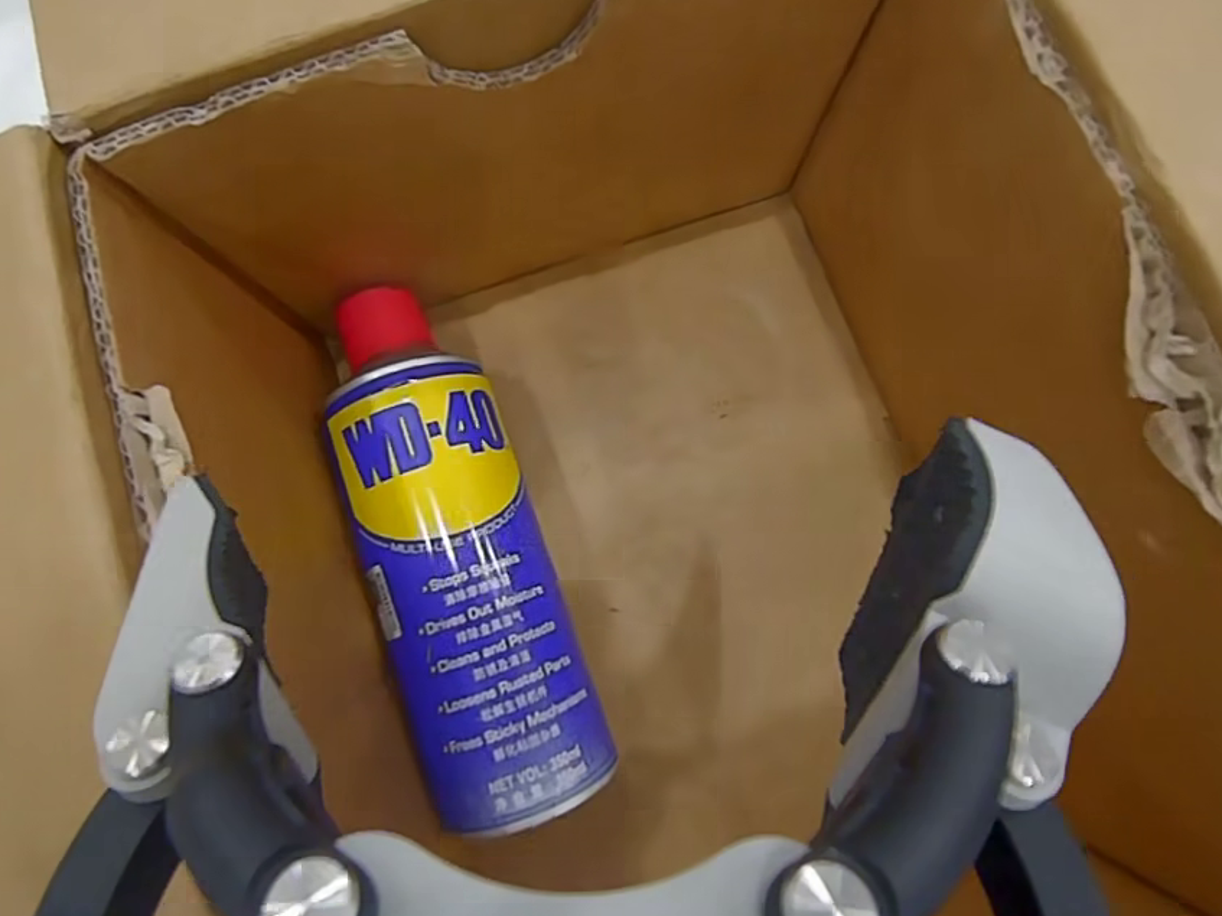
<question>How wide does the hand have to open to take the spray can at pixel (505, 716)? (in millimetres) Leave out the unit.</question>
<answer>59</answer>
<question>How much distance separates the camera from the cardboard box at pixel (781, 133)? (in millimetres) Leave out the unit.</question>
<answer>253</answer>
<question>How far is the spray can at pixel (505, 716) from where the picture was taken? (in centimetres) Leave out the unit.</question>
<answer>22</answer>
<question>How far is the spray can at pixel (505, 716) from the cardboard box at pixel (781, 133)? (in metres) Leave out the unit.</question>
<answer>0.23</answer>
